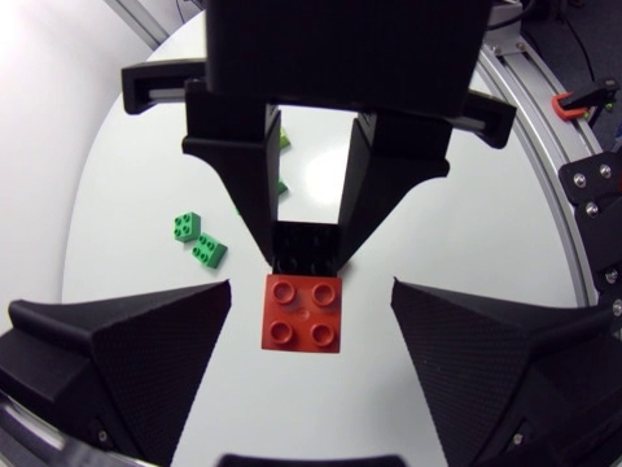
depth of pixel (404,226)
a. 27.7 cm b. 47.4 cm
a.
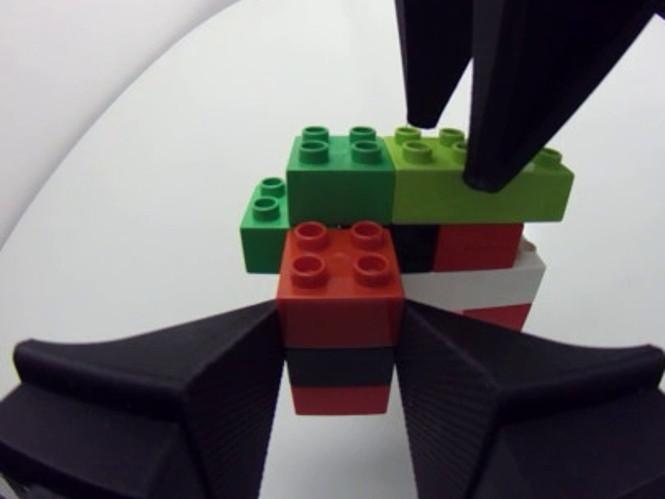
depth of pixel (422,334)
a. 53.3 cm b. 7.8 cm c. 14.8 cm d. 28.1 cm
b.
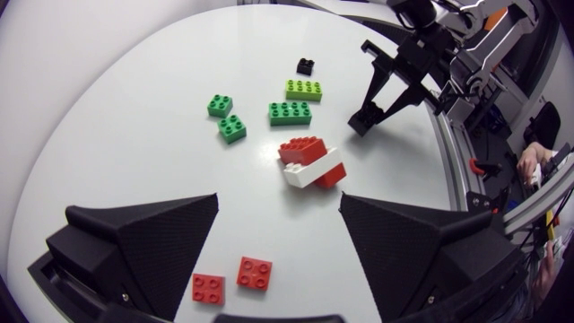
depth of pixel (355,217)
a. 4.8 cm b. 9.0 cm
b.
